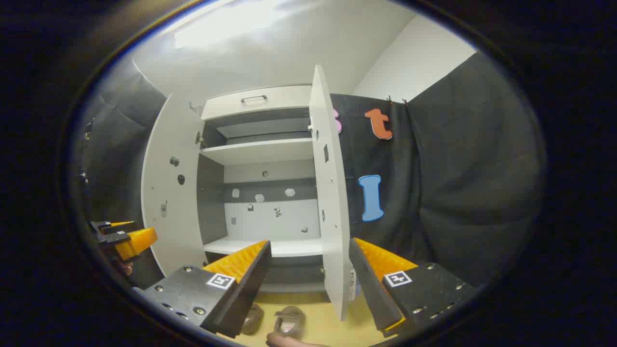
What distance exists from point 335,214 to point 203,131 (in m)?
0.631

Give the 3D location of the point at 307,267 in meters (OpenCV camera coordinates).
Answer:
(-0.006, 0.516, 0.658)

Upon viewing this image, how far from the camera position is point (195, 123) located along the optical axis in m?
0.448

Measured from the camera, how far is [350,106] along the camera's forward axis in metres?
0.951

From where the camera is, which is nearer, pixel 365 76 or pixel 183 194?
pixel 183 194

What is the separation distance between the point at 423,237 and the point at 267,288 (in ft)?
3.404

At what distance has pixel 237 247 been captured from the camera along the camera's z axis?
0.510 meters

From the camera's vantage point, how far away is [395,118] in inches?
37.18

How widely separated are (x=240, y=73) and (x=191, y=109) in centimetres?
159.0

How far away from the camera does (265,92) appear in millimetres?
575

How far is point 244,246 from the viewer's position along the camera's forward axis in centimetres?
54.8

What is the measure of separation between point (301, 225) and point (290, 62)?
76.52 inches

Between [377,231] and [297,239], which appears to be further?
[377,231]

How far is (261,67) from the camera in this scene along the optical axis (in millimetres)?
1364

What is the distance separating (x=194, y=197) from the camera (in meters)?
0.451

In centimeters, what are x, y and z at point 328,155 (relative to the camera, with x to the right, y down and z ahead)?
(3.8, -4.8, 30.5)

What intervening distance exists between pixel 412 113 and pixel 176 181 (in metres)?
1.475

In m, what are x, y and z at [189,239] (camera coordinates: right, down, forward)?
(-0.403, 0.240, 0.363)

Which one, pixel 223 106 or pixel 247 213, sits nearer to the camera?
pixel 223 106

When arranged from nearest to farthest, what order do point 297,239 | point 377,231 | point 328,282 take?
point 328,282 < point 297,239 < point 377,231

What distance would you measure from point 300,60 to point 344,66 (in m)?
0.583

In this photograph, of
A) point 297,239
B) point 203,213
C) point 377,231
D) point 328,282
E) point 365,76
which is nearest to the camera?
point 328,282

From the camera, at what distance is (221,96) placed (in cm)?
53.9
